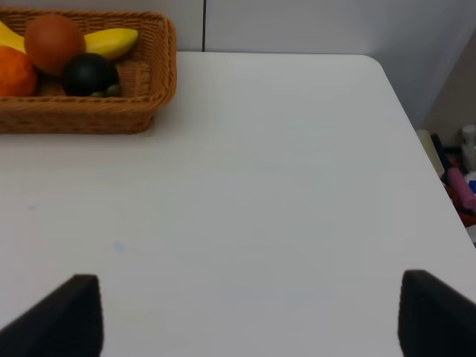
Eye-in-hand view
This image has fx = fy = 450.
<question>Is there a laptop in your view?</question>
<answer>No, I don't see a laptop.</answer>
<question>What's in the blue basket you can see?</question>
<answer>The basket I see is brown rather than blue, and it holds what look like several pieces of fruit and a round black item.</answer>
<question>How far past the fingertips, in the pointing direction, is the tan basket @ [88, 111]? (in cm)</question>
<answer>35.5</answer>
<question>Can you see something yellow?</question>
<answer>Yes, there are yellow pieces that look like bananas.</answer>
